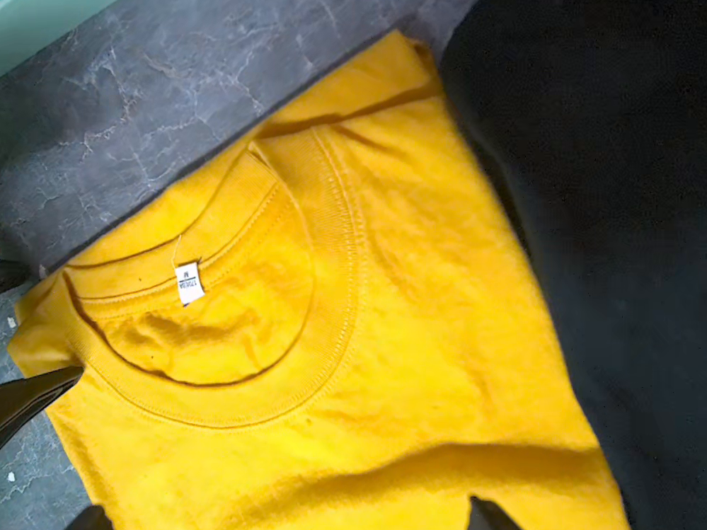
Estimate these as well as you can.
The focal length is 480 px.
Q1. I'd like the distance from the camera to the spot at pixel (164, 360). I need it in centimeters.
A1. 23.1 centimeters, roughly.

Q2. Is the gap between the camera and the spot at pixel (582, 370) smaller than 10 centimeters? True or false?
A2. False.

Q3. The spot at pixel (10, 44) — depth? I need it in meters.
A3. Its depth is about 0.206 meters.

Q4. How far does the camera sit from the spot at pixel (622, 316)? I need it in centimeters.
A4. It's about 16.7 centimeters away.

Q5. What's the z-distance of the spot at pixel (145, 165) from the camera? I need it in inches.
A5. About 8.8 inches.

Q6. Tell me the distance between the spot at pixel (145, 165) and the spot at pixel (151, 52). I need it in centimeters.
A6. Just about 4.9 centimeters.

